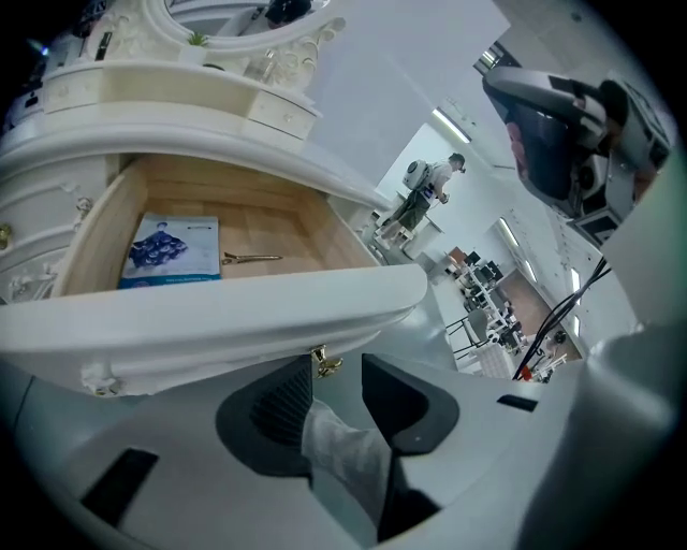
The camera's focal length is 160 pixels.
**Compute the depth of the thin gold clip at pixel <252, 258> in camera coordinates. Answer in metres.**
0.202 meters

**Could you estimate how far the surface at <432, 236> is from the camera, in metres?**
2.668 meters

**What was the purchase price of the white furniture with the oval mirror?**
The purchase price cannot be determined from the photo.

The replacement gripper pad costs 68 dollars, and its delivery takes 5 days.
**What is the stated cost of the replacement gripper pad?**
68 dollars

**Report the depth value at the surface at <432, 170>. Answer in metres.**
1.631 meters

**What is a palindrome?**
A palindrome is a word or phrase that reads the same forwards and backwards.

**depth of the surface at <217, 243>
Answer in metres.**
0.182 meters

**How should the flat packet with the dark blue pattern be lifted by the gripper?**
It should be grasped gently by one edge so that it is not creased or torn.

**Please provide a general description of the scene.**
A dark gripper is positioned in front of ornate white furniture in a bright indoor space. In the background, a person wearing something bulky on the back stands near a pale wall, and cluttered work surfaces are visible beyond.

